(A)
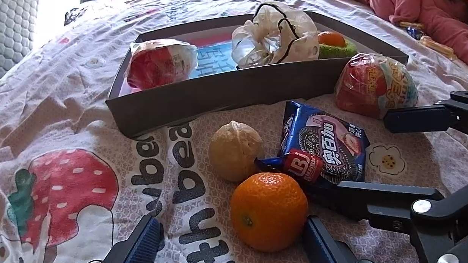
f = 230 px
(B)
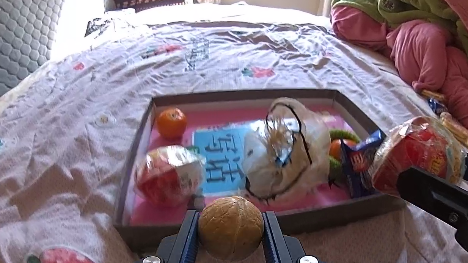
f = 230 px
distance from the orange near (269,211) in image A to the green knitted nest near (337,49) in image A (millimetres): 203
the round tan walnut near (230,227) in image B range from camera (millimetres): 100
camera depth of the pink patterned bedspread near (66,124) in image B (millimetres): 298
